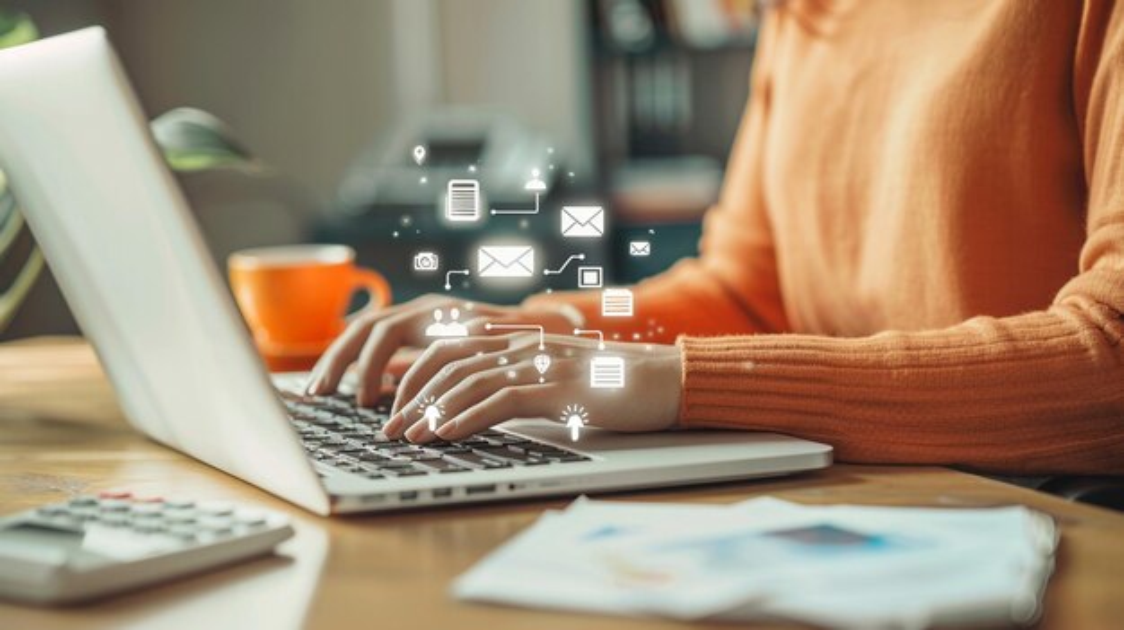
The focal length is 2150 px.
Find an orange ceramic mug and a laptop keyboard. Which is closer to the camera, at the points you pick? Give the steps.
Orange ceramic mug: at (298, 298), depth ≈ 152.7 cm
Laptop keyboard: at (399, 456), depth ≈ 110.1 cm
Comparison: 110.1 < 152.7
Closer: laptop keyboard
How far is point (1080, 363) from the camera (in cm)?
119.3
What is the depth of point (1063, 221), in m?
1.389
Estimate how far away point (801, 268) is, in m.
1.649
